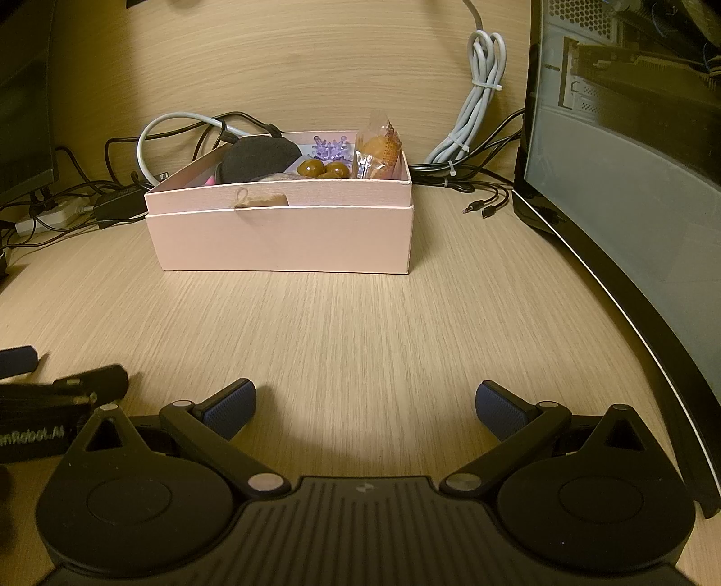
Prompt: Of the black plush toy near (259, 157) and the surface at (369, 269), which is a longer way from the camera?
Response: The black plush toy near (259, 157)

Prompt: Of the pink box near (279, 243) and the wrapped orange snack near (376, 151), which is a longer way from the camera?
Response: The wrapped orange snack

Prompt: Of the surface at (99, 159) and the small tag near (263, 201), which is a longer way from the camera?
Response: The surface at (99, 159)

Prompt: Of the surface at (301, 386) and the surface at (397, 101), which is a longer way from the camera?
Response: The surface at (397, 101)

